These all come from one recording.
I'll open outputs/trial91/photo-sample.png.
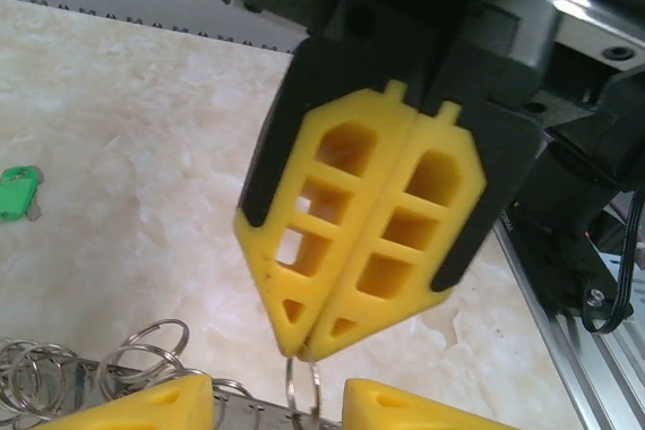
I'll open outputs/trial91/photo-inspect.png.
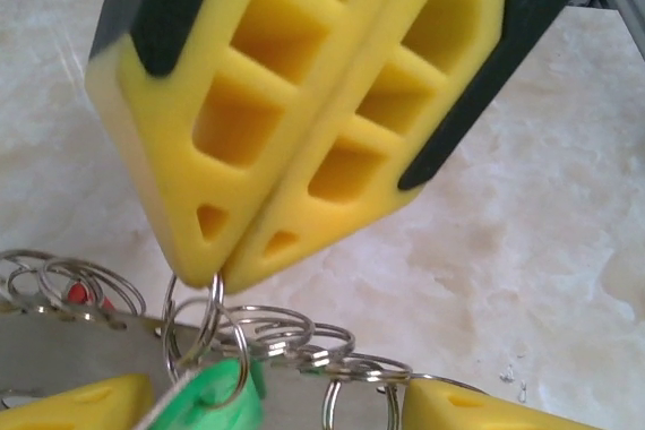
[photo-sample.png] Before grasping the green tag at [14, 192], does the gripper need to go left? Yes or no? Yes
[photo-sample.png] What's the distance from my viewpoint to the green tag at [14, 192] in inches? 11.4 inches
